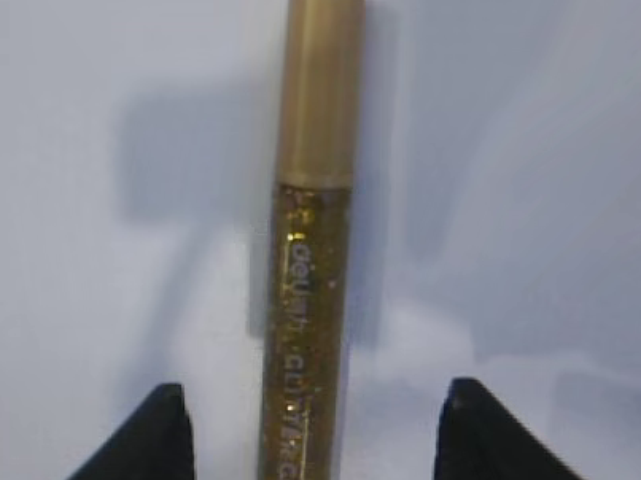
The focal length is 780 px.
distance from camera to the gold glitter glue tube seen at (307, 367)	5.4 inches.
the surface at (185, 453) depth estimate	4.3 inches.
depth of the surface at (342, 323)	5.6 inches.
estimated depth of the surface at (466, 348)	5.9 inches.
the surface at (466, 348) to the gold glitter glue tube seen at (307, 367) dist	1.3 inches.
